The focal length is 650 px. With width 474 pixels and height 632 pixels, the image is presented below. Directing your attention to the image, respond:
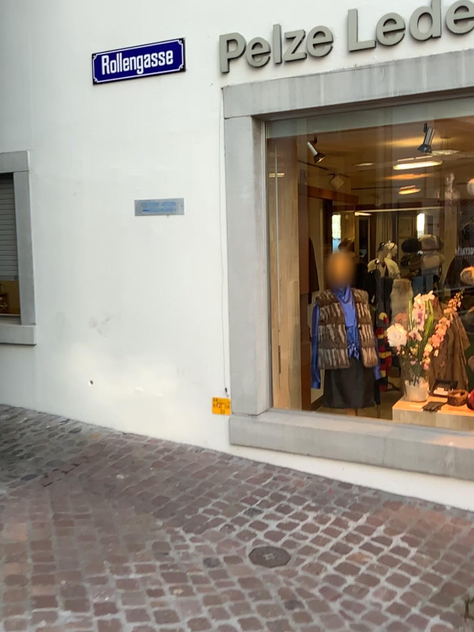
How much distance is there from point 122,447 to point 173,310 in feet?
3.17

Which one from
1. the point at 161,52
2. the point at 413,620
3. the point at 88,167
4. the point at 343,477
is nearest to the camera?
the point at 413,620

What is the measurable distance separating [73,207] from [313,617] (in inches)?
127

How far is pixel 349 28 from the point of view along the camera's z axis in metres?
3.55

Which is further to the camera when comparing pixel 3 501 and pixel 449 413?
pixel 449 413

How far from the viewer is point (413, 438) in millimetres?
3661

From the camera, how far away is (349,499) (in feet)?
12.0

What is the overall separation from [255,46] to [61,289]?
2228 millimetres

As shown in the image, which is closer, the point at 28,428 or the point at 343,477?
the point at 343,477

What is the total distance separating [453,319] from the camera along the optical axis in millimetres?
4331

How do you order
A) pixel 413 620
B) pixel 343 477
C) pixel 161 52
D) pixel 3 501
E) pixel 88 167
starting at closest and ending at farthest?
1. pixel 413 620
2. pixel 3 501
3. pixel 343 477
4. pixel 161 52
5. pixel 88 167

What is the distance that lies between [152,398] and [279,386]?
2.93 ft

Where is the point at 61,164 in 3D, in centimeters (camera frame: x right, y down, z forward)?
(-127, -109, 467)

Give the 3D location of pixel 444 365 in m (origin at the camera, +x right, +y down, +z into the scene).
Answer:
(1.42, 0.34, 4.39)

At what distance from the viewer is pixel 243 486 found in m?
3.80

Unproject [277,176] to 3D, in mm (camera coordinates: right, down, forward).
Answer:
(273, -949, 4365)

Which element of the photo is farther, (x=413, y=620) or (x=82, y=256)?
(x=82, y=256)

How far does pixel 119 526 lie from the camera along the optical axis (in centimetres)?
324

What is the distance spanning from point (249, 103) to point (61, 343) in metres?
2.24

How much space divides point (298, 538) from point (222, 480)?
76 cm

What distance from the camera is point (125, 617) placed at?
96.9 inches

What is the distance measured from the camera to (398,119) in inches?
145

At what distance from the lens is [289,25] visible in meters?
3.73
